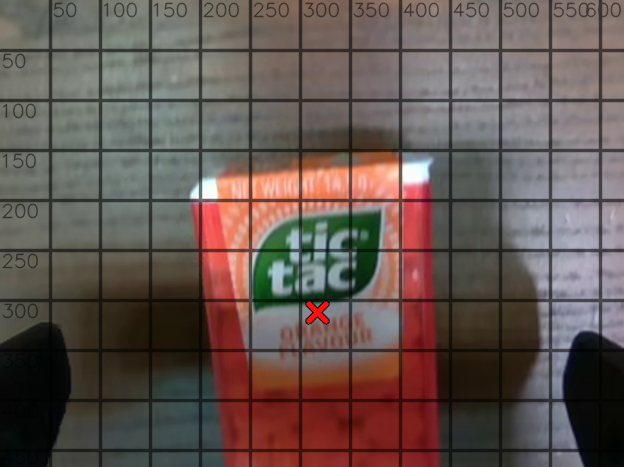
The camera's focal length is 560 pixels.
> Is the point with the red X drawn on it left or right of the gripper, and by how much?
Right by 0.2 cm.
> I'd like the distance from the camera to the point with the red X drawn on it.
About 9.0 cm.
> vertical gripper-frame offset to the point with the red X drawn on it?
Up by 1.3 cm.
